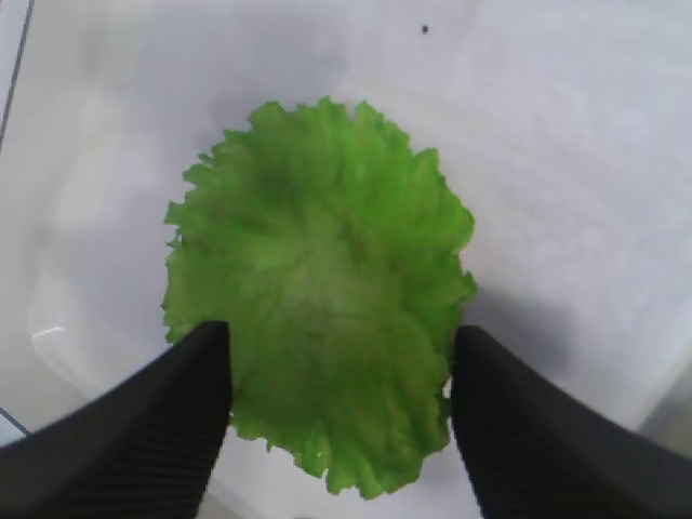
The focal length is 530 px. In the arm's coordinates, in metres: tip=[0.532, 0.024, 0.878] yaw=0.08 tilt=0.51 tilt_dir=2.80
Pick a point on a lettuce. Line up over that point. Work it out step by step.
Lettuce: pixel (322, 233)
Spot straight below the gripper: (385, 322)
Offset right in the image ≈ -0.022 m
Offset up in the image ≈ 0.023 m
Image right, in the arm's axes = (cos(yaw), sin(yaw)) = (cos(0.08), sin(0.08)) = (0.997, 0.080)
Image up, in the arm's axes = (-sin(yaw), cos(yaw)) = (-0.080, 0.997)
Move = offset right * image right + offset up * image up = -0.022 * (0.997, 0.080) + 0.023 * (-0.080, 0.997) = (-0.024, 0.021) m
Goal = tip + move = (0.532, 0.024) + (-0.024, 0.021) = (0.508, 0.045) m
Distance to move = sqrt((-0.024)^2 + 0.021^2) = 0.032 m
Lined up before moving (within 0.02 m)? 0.032 >= 0.02, so no
